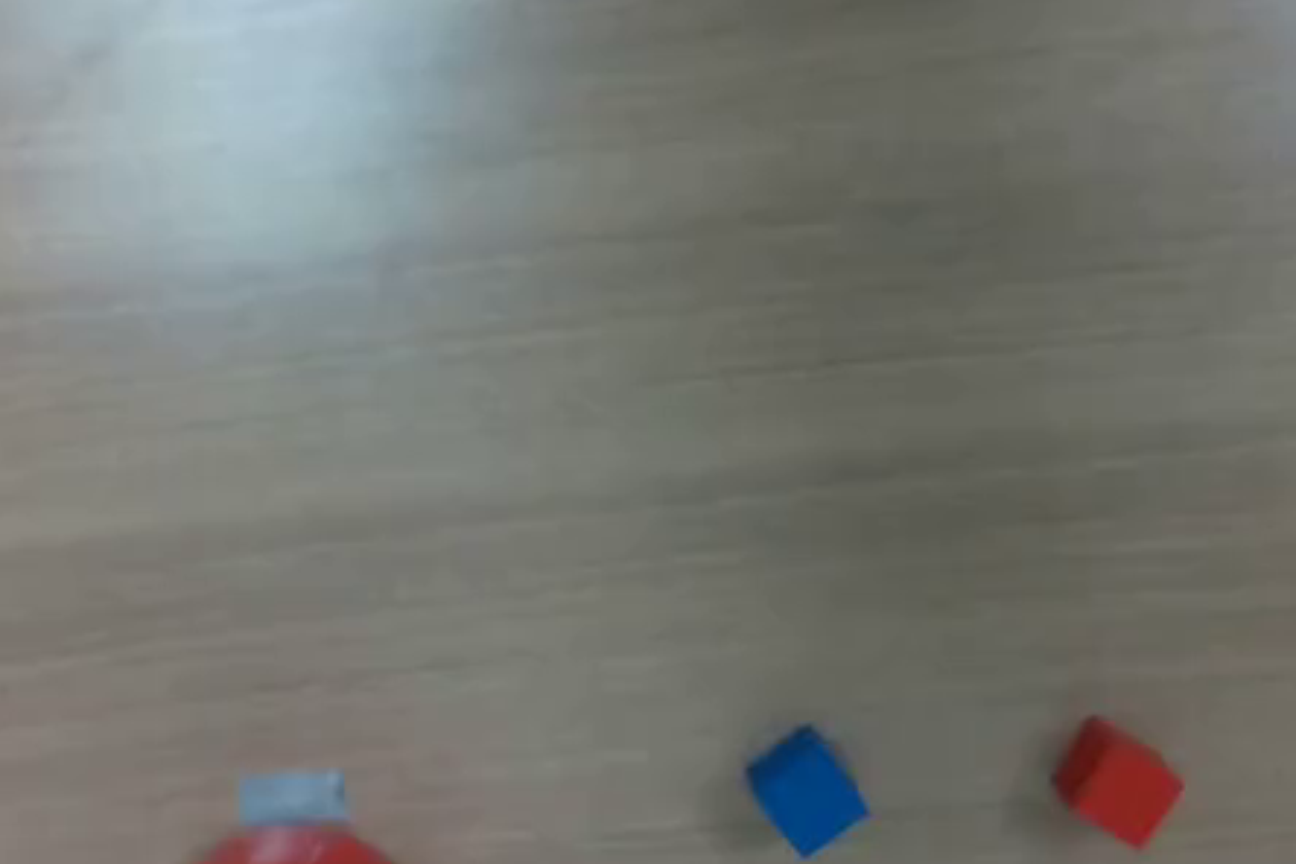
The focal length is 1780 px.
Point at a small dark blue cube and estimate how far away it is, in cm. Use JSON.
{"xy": [807, 789], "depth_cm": 53.7}
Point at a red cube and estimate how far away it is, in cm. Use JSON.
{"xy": [1110, 774], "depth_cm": 53.7}
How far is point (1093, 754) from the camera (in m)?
0.546
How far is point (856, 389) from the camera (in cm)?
54.5
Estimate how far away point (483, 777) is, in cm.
56.0
